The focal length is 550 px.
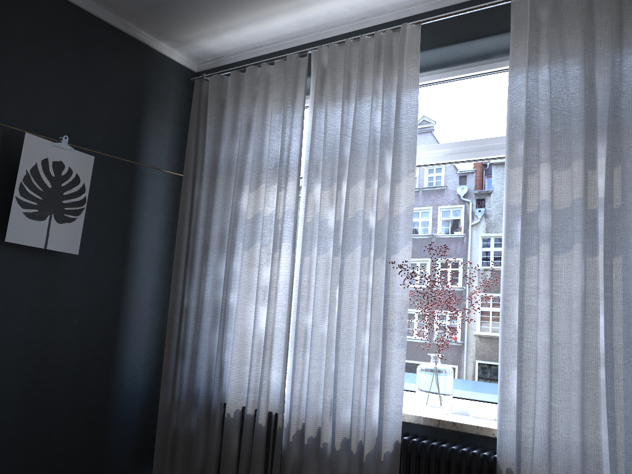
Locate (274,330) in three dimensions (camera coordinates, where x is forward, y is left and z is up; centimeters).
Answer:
(302, 23, -47)

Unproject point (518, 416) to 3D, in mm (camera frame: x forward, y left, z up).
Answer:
(2203, -814, -689)

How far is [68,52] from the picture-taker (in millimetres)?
3109

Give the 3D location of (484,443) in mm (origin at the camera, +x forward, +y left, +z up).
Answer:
(2470, -759, -892)

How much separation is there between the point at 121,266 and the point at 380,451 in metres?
1.92

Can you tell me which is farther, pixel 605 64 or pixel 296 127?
pixel 296 127

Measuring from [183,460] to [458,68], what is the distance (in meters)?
2.75

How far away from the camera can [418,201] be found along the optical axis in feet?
10.0

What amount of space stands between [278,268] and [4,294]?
1.41 meters

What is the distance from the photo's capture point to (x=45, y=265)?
9.78ft

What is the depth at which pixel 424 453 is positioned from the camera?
2456 mm

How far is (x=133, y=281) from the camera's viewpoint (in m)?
3.46

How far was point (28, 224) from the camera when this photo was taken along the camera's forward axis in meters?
2.80

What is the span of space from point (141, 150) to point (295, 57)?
117 centimetres

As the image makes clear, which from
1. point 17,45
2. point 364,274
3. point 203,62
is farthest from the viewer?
point 203,62

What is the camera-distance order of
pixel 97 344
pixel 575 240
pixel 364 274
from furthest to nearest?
pixel 97 344, pixel 364 274, pixel 575 240

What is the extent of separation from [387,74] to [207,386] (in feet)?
6.58

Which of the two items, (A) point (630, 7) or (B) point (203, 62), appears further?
(B) point (203, 62)

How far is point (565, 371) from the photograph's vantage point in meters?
2.14

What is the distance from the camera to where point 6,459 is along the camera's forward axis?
2795 millimetres

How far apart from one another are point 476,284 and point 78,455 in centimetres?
242

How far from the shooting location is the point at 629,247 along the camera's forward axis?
2.11 metres
